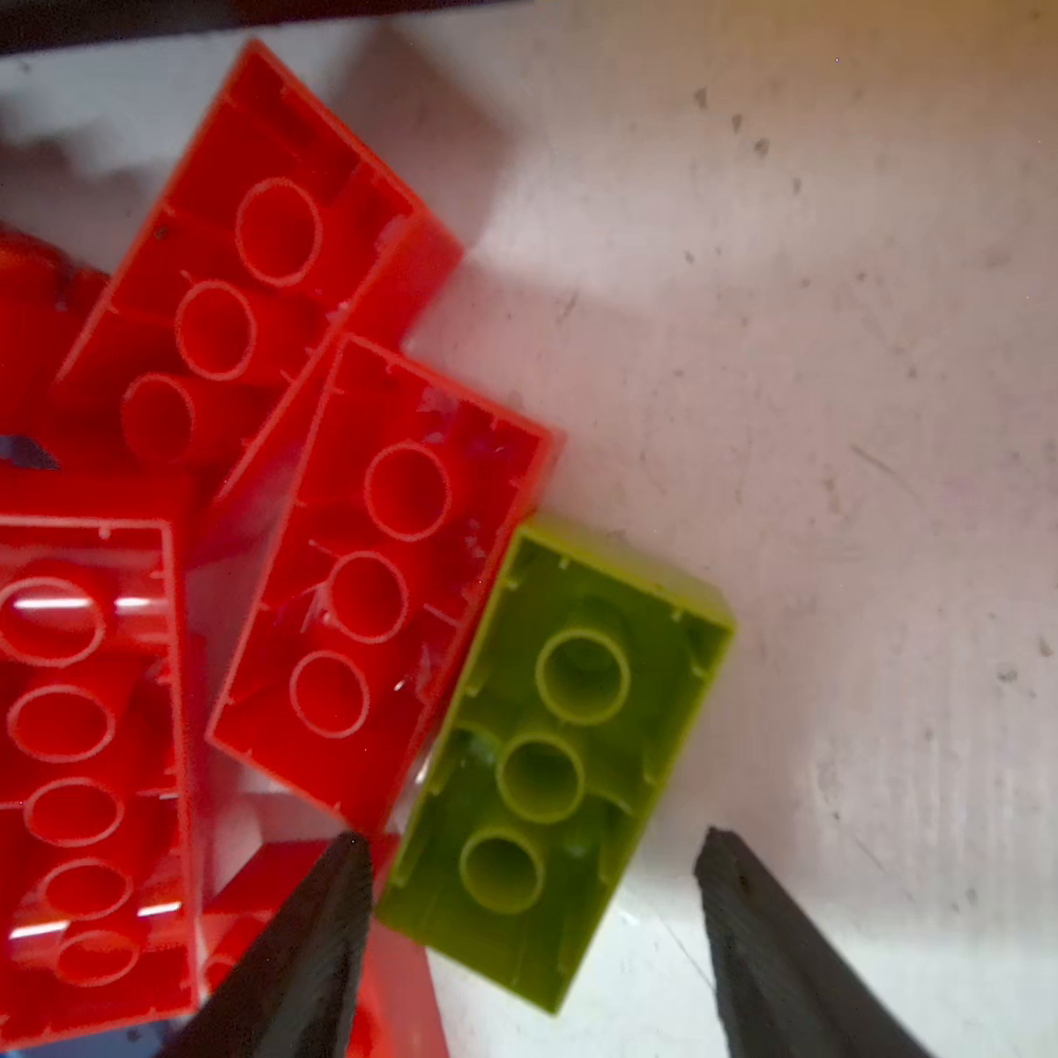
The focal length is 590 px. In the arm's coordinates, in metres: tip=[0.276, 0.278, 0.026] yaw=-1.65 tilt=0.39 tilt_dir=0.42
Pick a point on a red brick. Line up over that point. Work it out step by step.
Red brick: pixel (383, 566)
Spot straight below the gripper: (543, 867)
Offset right in the image ≈ -0.027 m
Offset up in the image ≈ 0.044 m
Image right, in the arm's axes = (cos(yaw), sin(yaw)) = (cos(-1.65), sin(-1.65)) = (-0.079, -0.997)
Image up, in the arm's axes = (-sin(yaw), cos(yaw)) = (0.997, -0.079)
Move = offset right × image right + offset up × image up = -0.027 × (-0.079, -0.997) + 0.044 × (0.997, -0.079) = (0.046, 0.023) m
Target = tip + move = (0.276, 0.278) + (0.046, 0.023) = (0.322, 0.301) m
Distance to move = √(0.046² + 0.023²) = 0.051 m
Lined up before the move (within 0.02 m)? 0.051 ≥ 0.02, so no
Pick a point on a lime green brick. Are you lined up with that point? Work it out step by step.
Lime green brick: pixel (560, 760)
Spot straight below the gripper: (543, 867)
Offset right in the image ≈ 0.002 m
Offset up in the image ≈ 0.015 m
Image right, in the arm's axes = (cos(yaw), sin(yaw)) = (cos(-1.65), sin(-1.65)) = (-0.079, -0.997)
Image up, in the arm's axes = (-sin(yaw), cos(yaw)) = (0.997, -0.079)
Move = offset right × image right + offset up × image up = 0.002 × (-0.079, -0.997) + 0.015 × (0.997, -0.079) = (0.015, -0.003) m
Target = tip + move = (0.276, 0.278) + (0.015, -0.003) = (0.291, 0.275) m
Distance to move = √(0.015² + (-0.003)²) = 0.015 m
Lined up (within 0.02 m)? 0.015 < 0.02, so yes
